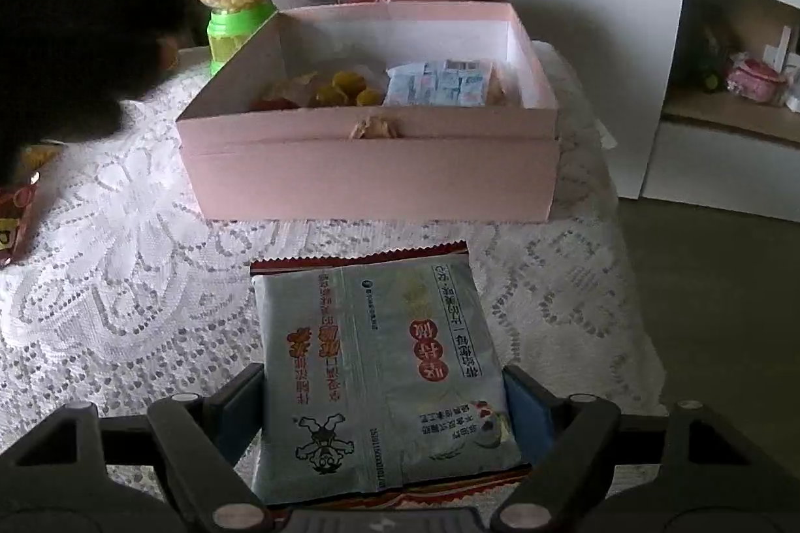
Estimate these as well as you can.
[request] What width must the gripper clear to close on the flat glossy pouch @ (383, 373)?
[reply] I'd estimate 6.4 centimeters.
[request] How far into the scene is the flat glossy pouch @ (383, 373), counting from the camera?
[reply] It's 12.6 centimeters away.
